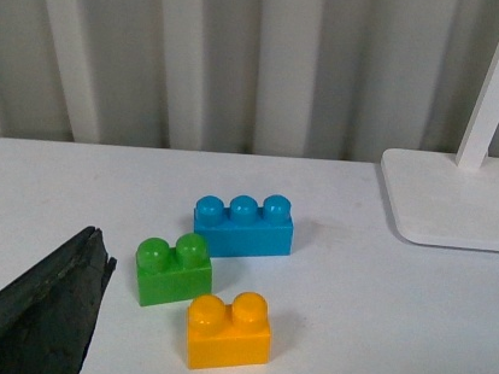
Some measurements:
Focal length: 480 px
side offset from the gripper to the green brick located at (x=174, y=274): Left by 7.9 centimetres.
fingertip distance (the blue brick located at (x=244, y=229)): 37.1 centimetres.
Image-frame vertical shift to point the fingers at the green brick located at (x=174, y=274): Down.
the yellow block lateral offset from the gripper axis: Left by 3.2 centimetres.
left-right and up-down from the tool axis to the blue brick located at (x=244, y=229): Left by 2.0 centimetres; down by 22.9 centimetres.
